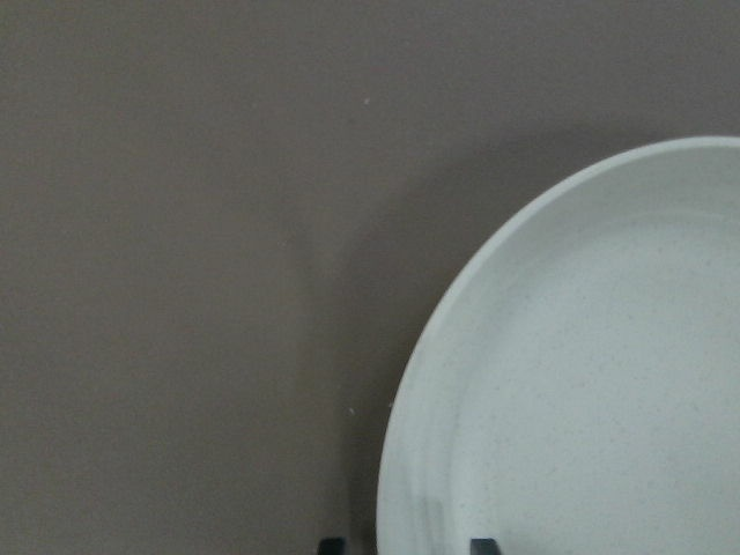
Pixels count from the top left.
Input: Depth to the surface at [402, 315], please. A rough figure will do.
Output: Somewhere near 0.16 meters.
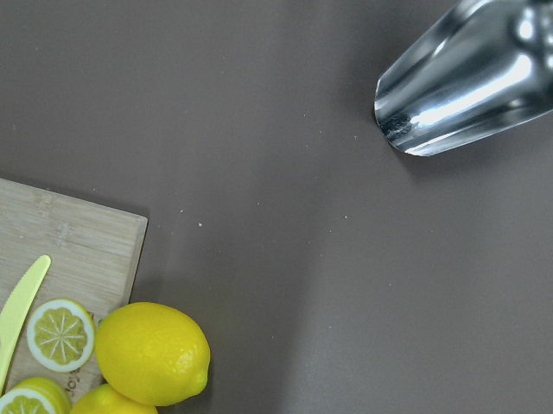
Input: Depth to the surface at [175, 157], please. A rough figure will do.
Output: Somewhere near 0.34 meters.
